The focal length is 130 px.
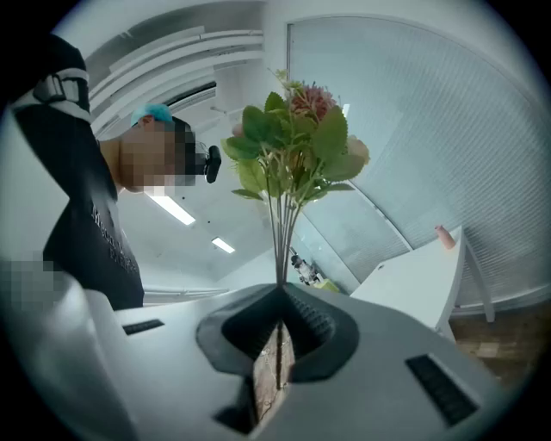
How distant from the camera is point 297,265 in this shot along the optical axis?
285.7 cm

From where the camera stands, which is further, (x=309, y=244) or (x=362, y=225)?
(x=309, y=244)

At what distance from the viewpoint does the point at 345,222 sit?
4.057 ft

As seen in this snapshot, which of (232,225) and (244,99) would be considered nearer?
(244,99)

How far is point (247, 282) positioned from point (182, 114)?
15.054 ft

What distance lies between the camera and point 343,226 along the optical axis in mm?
1302

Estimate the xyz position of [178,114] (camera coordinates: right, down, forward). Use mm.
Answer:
(-1375, -1449, 1243)

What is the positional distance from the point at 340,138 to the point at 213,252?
4.732 meters

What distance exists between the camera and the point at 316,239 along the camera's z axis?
2104mm

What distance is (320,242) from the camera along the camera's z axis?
2.014 meters

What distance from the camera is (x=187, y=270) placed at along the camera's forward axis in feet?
9.859

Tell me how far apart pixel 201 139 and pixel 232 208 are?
1.775 metres

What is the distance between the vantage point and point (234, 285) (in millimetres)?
4053

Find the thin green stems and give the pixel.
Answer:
[281, 233]

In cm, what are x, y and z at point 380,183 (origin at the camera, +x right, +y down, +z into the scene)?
(67.2, -22.7, 71.0)

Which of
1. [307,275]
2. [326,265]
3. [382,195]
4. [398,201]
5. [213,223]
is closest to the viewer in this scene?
[398,201]

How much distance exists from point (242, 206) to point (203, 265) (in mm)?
2635

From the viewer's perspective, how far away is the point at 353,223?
3.731 feet
